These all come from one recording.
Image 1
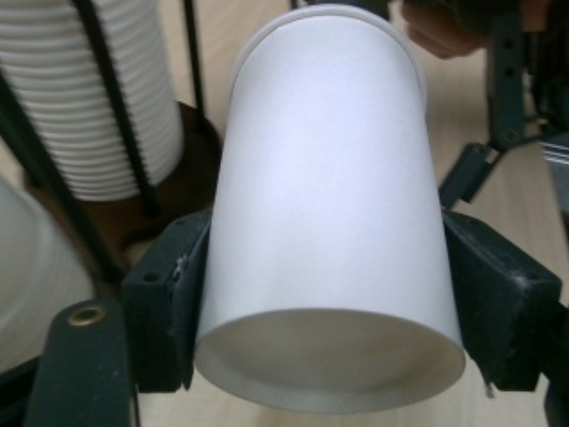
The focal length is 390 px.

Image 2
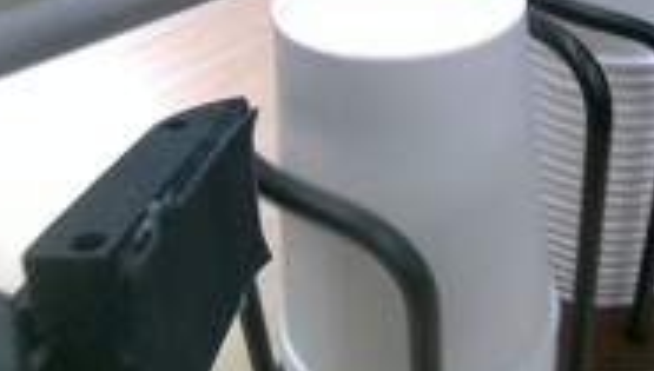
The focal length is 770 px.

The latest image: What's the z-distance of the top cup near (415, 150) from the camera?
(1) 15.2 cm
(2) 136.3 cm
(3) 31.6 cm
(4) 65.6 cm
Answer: (1)
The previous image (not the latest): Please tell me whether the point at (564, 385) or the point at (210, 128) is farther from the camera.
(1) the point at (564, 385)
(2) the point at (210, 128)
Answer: (2)
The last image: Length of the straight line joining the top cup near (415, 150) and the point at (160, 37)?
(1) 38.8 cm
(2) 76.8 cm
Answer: (1)
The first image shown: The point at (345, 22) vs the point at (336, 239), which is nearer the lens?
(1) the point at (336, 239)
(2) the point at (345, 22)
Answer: (1)
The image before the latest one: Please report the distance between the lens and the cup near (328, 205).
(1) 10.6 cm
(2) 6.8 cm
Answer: (2)
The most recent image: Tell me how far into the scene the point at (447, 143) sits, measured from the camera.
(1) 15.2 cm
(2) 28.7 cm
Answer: (1)
